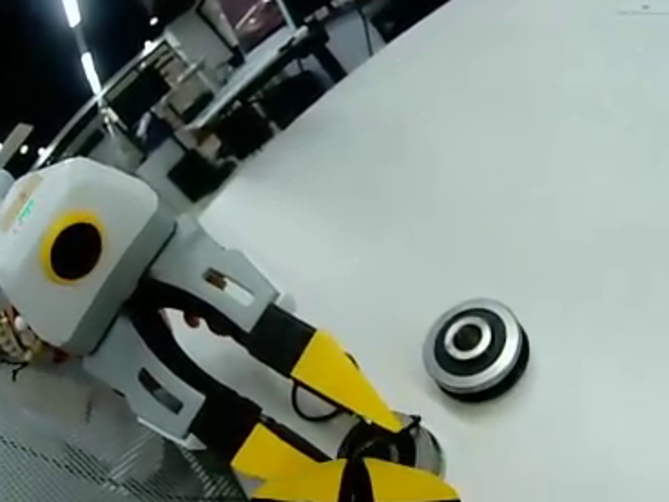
Depth check: is point (x=285, y=211) in front of point (x=387, y=412) from the camera's point of view?
Options: Yes | No
Answer: No
So how far away from us is point (x=535, y=245) in this picture?
Options: 17.4 centimetres | 8.0 centimetres
Answer: 17.4 centimetres
How far from the camera would you say point (x=323, y=421) is?
Options: 30.8 centimetres | 17.9 centimetres
Answer: 17.9 centimetres
